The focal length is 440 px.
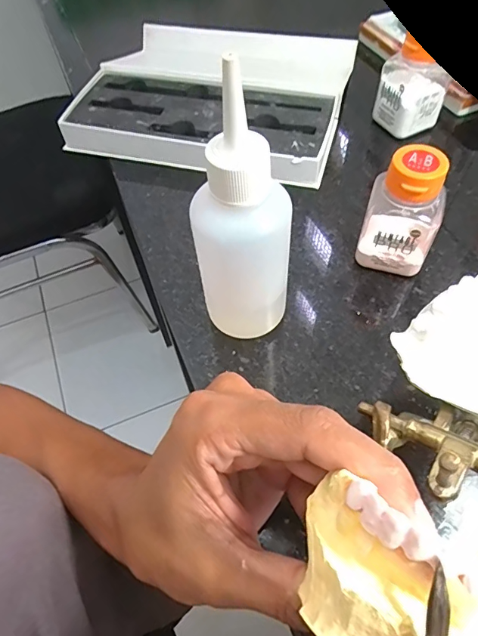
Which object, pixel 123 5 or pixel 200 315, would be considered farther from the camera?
pixel 123 5

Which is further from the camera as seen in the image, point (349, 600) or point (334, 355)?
point (334, 355)

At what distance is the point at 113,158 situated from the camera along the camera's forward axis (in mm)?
360

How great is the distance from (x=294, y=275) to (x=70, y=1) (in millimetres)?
781

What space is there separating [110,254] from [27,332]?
0.52m

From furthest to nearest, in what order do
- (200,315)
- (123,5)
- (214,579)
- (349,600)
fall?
1. (123,5)
2. (200,315)
3. (214,579)
4. (349,600)

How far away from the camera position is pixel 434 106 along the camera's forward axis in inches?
13.42

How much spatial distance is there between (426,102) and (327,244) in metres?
0.15

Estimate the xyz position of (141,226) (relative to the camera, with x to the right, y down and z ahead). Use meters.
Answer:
(-0.070, -0.066, 0.316)

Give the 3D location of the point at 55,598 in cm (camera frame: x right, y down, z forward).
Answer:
(-7.8, 11.9, 18.5)

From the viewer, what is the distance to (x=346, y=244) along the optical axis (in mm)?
298

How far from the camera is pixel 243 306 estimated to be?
0.767 feet

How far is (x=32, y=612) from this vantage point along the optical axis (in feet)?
0.56

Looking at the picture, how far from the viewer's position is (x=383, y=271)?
0.919 ft

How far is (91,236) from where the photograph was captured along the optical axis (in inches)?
34.05

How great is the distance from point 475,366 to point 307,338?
3.97 inches

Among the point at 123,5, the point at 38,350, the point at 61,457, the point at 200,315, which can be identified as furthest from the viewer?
the point at 38,350

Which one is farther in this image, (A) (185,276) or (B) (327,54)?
(B) (327,54)

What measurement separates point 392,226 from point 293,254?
0.07 m

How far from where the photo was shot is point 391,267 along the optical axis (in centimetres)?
27.4

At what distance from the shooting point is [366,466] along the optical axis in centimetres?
12.3

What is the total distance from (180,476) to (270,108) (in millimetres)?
303

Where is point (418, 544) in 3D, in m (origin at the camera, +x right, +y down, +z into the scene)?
(0.041, 0.051, 0.099)
